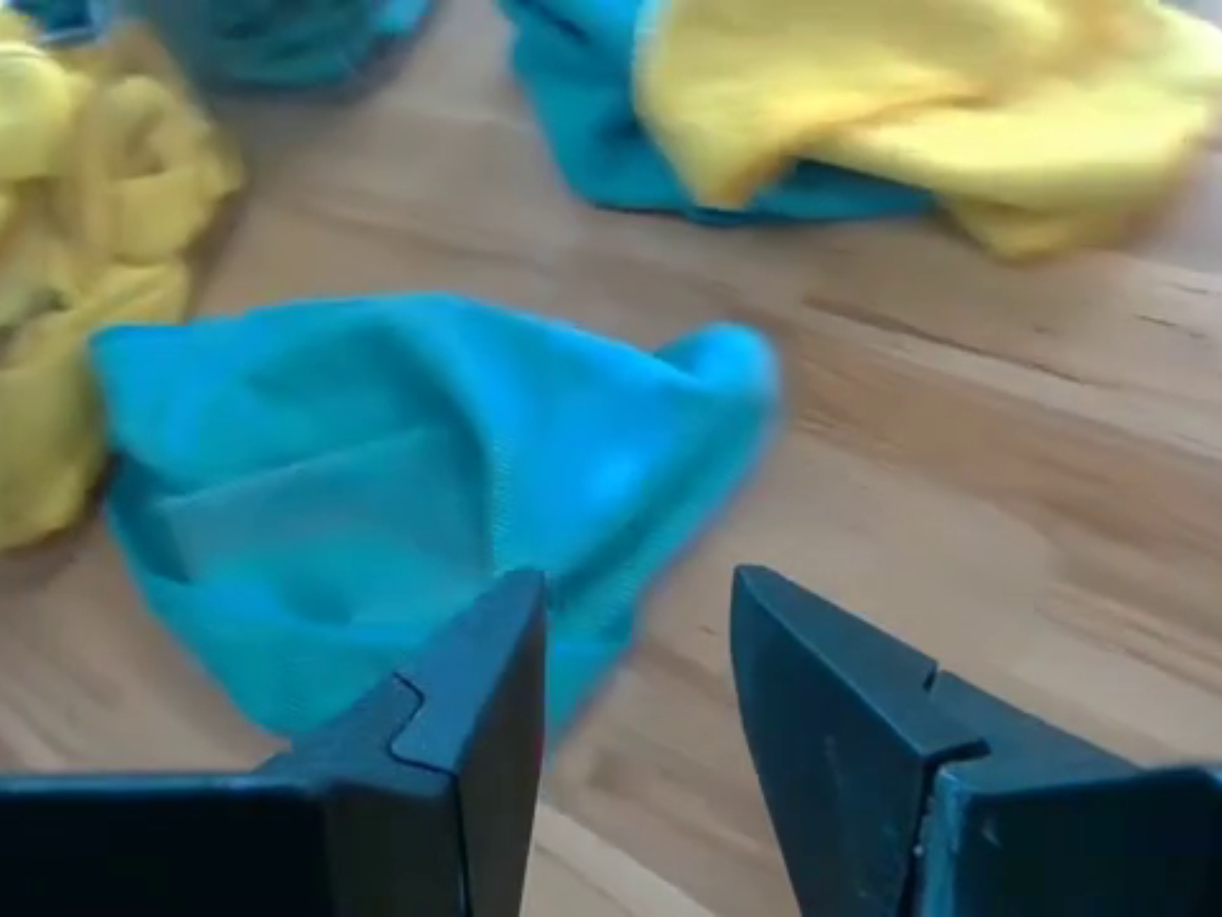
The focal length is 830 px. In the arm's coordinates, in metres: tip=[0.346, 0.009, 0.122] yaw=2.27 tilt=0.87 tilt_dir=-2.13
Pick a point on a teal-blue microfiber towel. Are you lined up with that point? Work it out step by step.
Teal-blue microfiber towel: at (388, 447)
Going straight down, the gripper lands at: (781, 734)
Gap right in the picture ≈ -0.116 m
Gap up in the picture ≈ 0.094 m
Picture right, in the arm's axes = (cos(yaw), sin(yaw)) = (cos(2.27), sin(2.27)) = (-0.644, 0.765)
Picture up, in the arm's axes = (-sin(yaw), cos(yaw)) = (-0.765, -0.644)
Move = gap right · picture right + gap up · picture up = -0.116 · (-0.644, 0.765) + 0.094 · (-0.765, -0.644) = (0.003, -0.149) m
Target = tip + move = (0.346, 0.009) + (0.003, -0.149) = (0.349, -0.140) m
Length of the move = √(0.003² + (-0.149)²) = 0.149 m
Lined up (within 0.02 m)? 0.149 ≥ 0.02, so no
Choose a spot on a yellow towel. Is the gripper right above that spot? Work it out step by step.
Yellow towel: at (1032, 105)
Going straight down, the gripper lands at: (781, 734)
Gap right in the picture ≈ 0.100 m
Gap up in the picture ≈ 0.181 m
Picture right, in the arm's axes = (cos(yaw), sin(yaw)) = (cos(2.27), sin(2.27)) = (-0.644, 0.765)
Picture up, in the arm's axes = (-sin(yaw), cos(yaw)) = (-0.765, -0.644)
Move = gap right · picture right + gap up · picture up = 0.100 · (-0.644, 0.765) + 0.181 · (-0.765, -0.644) = (-0.203, -0.040) m
Target = tip + move = (0.346, 0.009) + (-0.203, -0.040) = (0.143, -0.031) m
Length of the move = √((-0.203)² + (-0.040)²) = 0.207 m
Lined up (within 0.02 m)? 0.207 ≥ 0.02, so no
